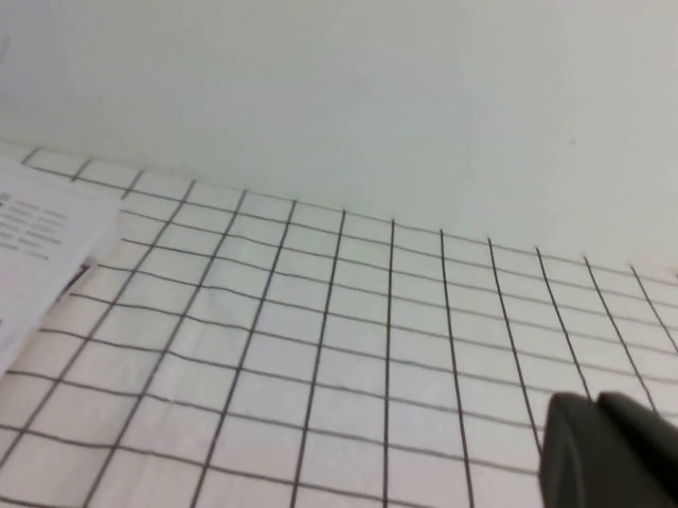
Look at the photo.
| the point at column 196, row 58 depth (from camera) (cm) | 52.0 |
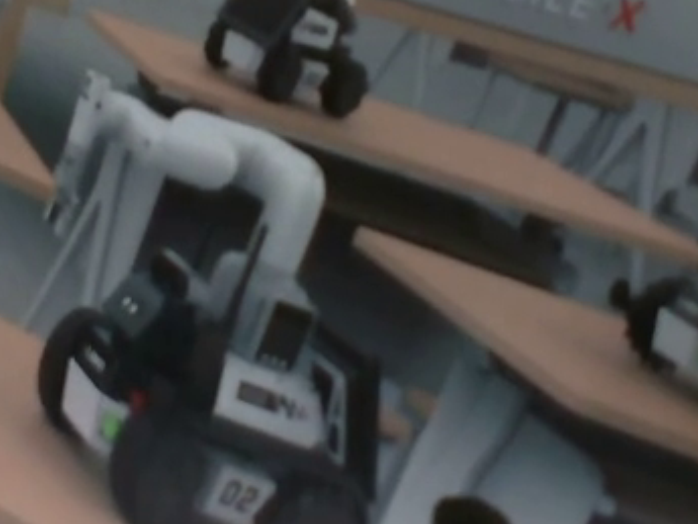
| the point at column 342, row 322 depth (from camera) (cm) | 16.6 |
